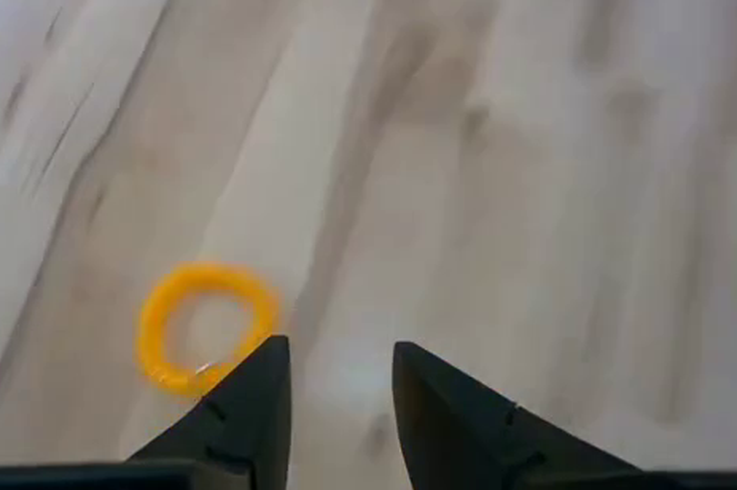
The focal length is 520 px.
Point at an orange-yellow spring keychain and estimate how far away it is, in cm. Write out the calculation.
Pixel: (199, 277)
Endpoints: (148, 375), (250, 273)
Size in the image = √((250 − 148)² + (375 − 273)²) = 144 px
Actual size ≈ 5.5 cm
Depth = focal length × actual size / size in the image = 520 × 5.5 / 144 = 19.9 cm
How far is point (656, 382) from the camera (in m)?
0.225
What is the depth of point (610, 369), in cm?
22.3
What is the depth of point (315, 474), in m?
0.195
